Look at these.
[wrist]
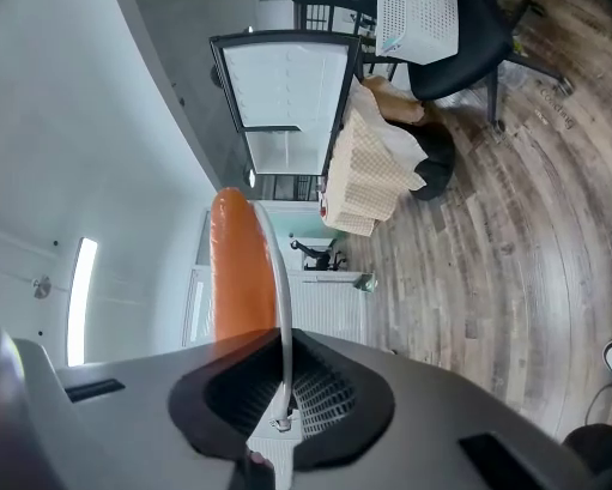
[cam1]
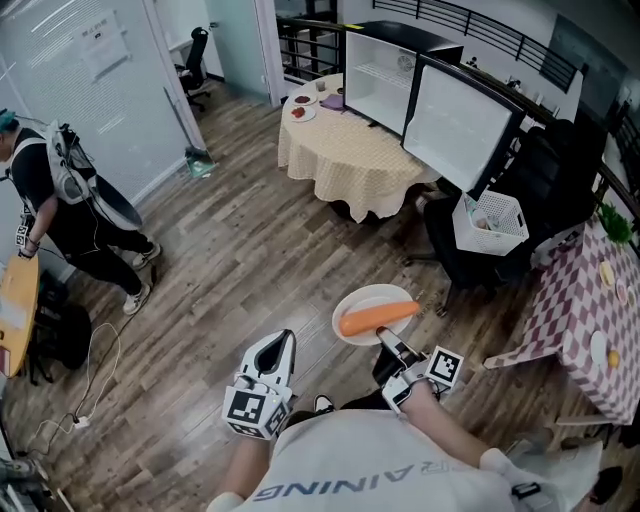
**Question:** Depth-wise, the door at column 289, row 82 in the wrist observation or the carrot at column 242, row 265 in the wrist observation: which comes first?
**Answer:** the carrot

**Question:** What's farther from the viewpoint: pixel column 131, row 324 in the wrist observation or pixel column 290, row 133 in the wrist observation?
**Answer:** pixel column 131, row 324 in the wrist observation

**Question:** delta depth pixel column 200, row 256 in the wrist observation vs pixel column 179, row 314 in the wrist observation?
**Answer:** 318 mm

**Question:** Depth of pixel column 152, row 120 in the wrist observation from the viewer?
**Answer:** 1136 mm

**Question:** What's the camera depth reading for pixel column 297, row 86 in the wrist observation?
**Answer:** 481 mm

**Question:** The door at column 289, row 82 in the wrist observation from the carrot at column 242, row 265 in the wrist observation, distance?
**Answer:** 642 mm

